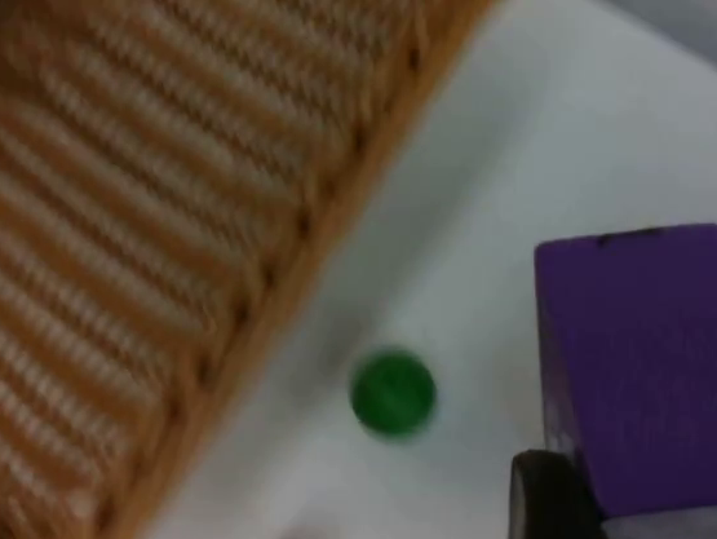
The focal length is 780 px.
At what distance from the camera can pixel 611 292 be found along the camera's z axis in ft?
0.43

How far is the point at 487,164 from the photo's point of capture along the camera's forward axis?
486mm

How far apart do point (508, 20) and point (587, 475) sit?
1.542 feet

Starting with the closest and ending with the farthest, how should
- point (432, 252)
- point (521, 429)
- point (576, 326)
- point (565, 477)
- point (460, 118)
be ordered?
point (565, 477) → point (576, 326) → point (521, 429) → point (432, 252) → point (460, 118)

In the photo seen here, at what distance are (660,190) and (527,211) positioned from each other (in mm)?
82

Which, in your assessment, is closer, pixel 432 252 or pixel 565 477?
pixel 565 477

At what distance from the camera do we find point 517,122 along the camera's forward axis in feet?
1.64

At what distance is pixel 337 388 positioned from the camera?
425 mm

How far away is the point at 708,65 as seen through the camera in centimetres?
52.0

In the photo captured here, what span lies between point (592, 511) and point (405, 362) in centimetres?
30.0

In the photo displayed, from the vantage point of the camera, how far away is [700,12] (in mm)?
535

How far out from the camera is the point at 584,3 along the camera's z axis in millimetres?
541

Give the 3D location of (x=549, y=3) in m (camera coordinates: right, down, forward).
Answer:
(0.129, -0.179, 0.541)

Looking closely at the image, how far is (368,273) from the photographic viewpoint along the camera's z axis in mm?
455

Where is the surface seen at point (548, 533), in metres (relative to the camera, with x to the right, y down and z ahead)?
(0.021, 0.030, 0.088)

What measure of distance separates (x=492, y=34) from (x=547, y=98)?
0.06 m

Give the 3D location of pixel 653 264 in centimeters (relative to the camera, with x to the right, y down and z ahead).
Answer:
(4.9, -0.1, 13.1)

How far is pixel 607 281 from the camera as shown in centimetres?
13.1

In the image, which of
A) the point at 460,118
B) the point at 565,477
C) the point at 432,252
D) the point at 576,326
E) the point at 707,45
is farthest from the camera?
the point at 707,45

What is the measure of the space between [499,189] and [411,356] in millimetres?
136

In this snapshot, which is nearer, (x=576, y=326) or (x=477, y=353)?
(x=576, y=326)

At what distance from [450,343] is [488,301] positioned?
0.03m

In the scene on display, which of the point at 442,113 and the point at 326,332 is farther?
the point at 442,113
